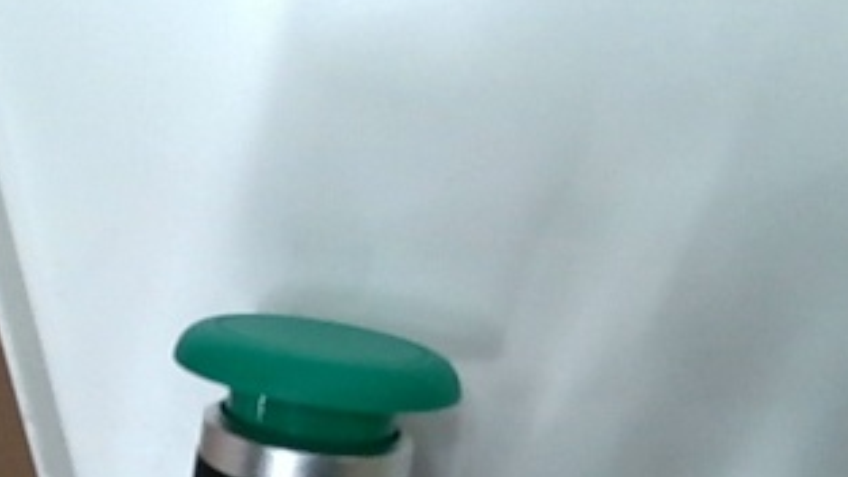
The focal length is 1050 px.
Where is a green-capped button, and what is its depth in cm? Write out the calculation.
Position in the image: (323, 386)
Edge pixels: (183, 365), (451, 406)
Apparent span = sqrt((451 - 183)^2 + (406 - 365)^2) = 271 px
Physical span: about 3.9 cm
Depth = focal length * physical span / apparent span = 1050 * 3.9 / 271 = 15.1 cm
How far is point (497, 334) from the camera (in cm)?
17.1
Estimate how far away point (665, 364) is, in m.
0.16
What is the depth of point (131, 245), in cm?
19.4
